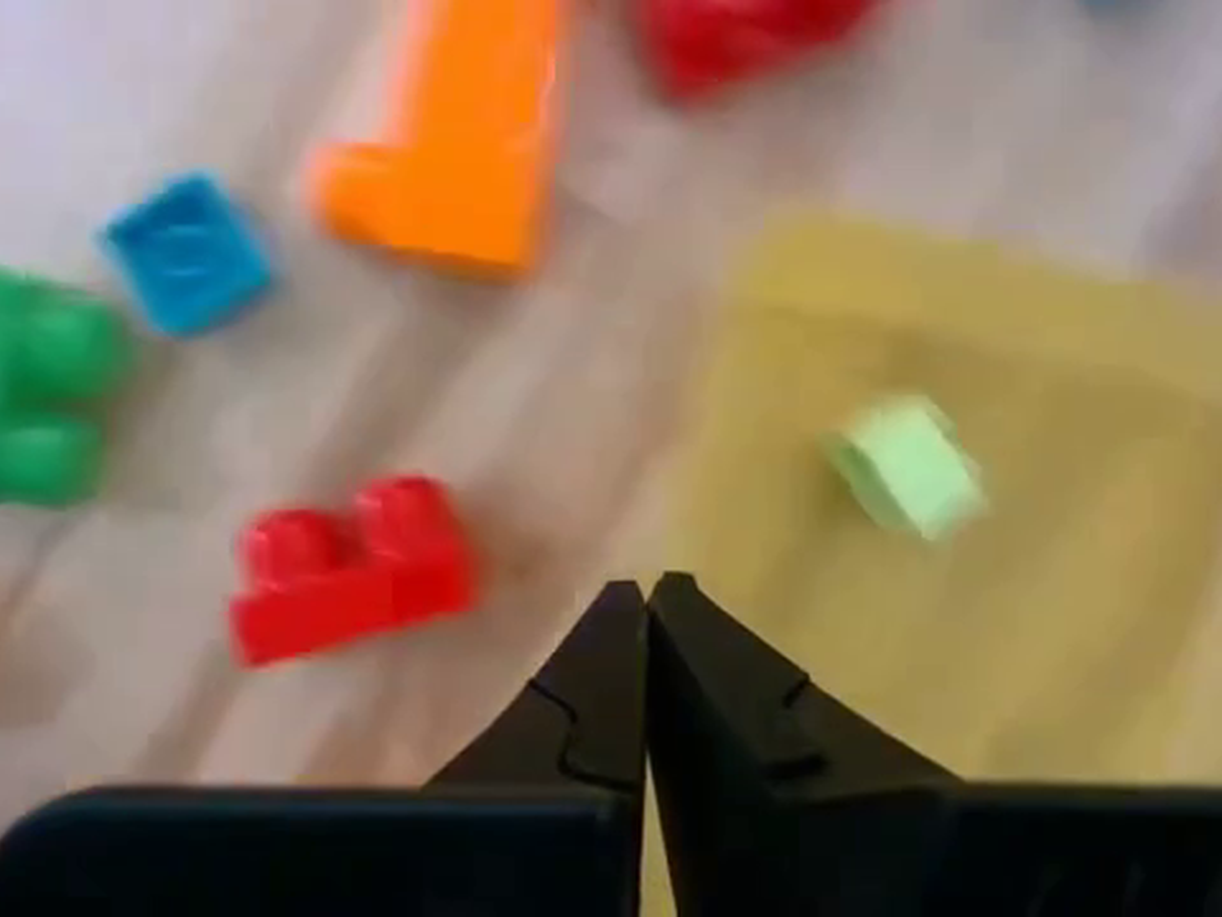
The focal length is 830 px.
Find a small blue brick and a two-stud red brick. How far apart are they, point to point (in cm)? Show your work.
Small blue brick: pixel (189, 248), depth ≈ 21.8 cm
Two-stud red brick: pixel (352, 566), depth ≈ 22.8 cm
Offset across the image ≈ 9.5 cm
Depth offset = 22.8 − 21.8 = 1.0 cm
Total distance = √(offset across the image² + depth offset²) = √(9.5² + 1.0²) = 9.6 cm
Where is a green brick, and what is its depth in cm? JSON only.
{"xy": [8, 385], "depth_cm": 21.4}
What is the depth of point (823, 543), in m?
0.248
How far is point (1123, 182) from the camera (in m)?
0.245
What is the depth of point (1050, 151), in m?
0.244
